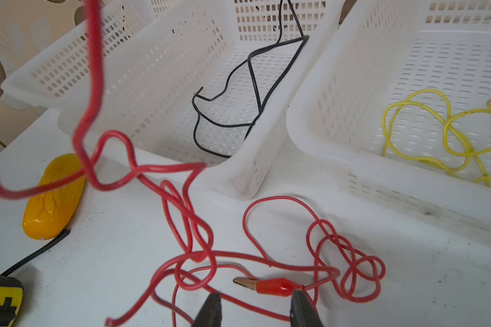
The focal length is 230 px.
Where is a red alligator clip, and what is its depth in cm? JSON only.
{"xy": [276, 285], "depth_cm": 20.1}
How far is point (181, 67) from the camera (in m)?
0.374
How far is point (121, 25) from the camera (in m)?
0.517
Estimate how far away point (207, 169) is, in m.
0.160
